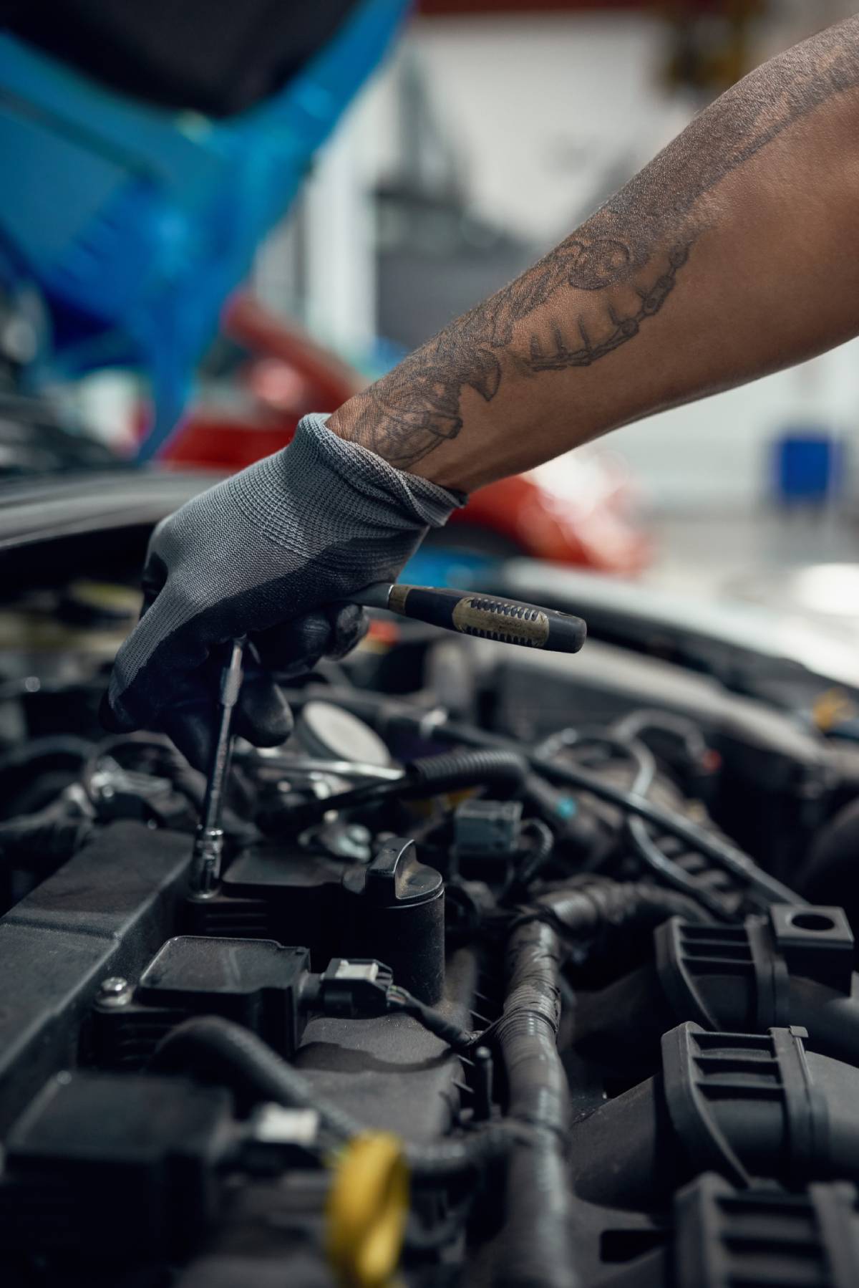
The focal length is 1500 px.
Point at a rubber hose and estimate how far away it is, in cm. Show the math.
Position in the image: (296, 1092)
Opposite edges: (165, 1039), (487, 1165)
Size in pixels = √((487 - 165)² + (1165 - 1039)²) = 346 px
Physical size ≈ 12.0 cm
Distance from the camera = focal length × physical size / size in pixels = 1500 × 12.0 / 346 = 52.0 cm
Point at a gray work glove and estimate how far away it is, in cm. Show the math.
Position in the image: (264, 582)
Opposite edges: (117, 729), (385, 461)
Size in pixels = √((385 - 117)² + (729 - 461)²) = 379 px
Physical size ≈ 17.3 cm
Distance from the camera = focal length × physical size / size in pixels = 1500 × 17.3 / 379 = 68.5 cm
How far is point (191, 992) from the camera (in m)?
0.56
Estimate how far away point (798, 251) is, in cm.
65.0
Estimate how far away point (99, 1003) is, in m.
0.56
